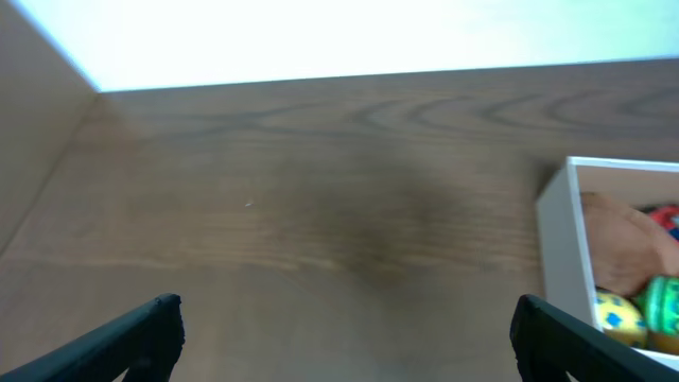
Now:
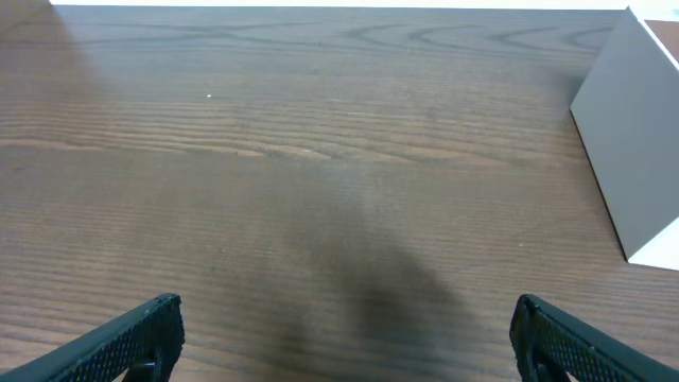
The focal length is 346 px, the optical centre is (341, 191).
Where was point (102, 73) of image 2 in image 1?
[162, 181]
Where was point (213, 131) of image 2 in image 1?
[259, 243]
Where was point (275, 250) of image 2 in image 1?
[316, 355]
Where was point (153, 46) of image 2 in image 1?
[194, 144]
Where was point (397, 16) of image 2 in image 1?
[397, 88]
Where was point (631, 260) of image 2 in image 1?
hidden
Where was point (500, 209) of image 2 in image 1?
[469, 314]
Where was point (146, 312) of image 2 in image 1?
on the gripper
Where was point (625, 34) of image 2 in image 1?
[566, 184]
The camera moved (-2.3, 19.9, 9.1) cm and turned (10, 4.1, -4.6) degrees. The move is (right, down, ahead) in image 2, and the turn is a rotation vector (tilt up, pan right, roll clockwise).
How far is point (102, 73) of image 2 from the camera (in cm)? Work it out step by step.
Match in image 1: (162, 181)
Lens distortion: small
With the camera's turn undone = (162, 181) rotated by (-10, -4.1, 4.6) degrees = (127, 226)
Shift in y = 226 − 73 = 153 px
Pixels from centre = 226 − 191 = 35 px
Depth = (focal length × move down − pixels from centre × move ahead) / shift = (346 × 19.9 − 35 × 9.1) / 153 = (6885.4 − 318.5) / 153 = 6566.9 / 153 = 42.9 cm
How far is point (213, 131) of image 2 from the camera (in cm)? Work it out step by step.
Match in image 1: (259, 243)
Lens distortion: small
With the camera's turn undone = (259, 243) rotated by (-10, -4.1, 4.6) degrees = (222, 300)
Shift in y = 300 − 131 = 169 px
Pixels from centre = 300 − 191 = 109 px
Depth = (focal length × move down − pixels from centre × move ahead) / shift = (346 × 19.9 − 109 × 9.1) / 169 = (6885.4 − 991.9) / 169 = 5893.5 / 169 = 34.9 cm
